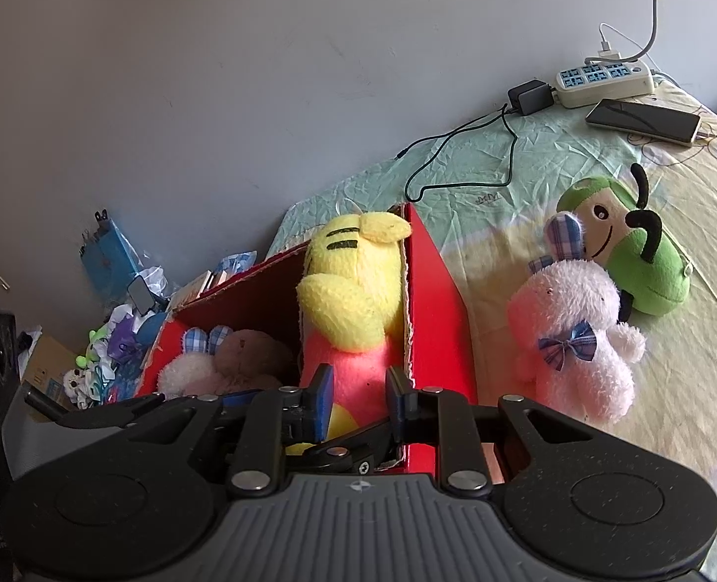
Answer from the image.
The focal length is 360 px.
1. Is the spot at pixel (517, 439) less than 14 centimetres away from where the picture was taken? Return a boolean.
true
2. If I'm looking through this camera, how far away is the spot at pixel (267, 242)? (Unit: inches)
~32 inches
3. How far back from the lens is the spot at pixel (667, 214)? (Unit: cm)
~26 centimetres
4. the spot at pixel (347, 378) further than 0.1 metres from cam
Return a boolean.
true
